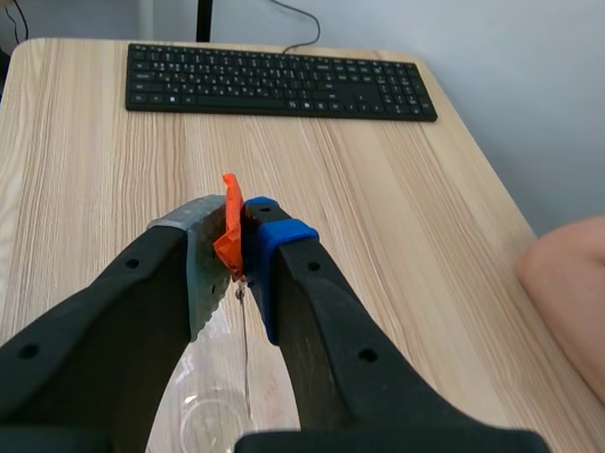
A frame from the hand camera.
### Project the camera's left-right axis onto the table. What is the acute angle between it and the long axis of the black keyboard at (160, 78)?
11 deg.

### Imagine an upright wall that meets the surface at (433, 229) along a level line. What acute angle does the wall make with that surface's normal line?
0 deg.

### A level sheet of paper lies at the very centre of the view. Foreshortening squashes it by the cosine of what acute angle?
38 deg.

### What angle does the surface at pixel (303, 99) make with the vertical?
85 deg.

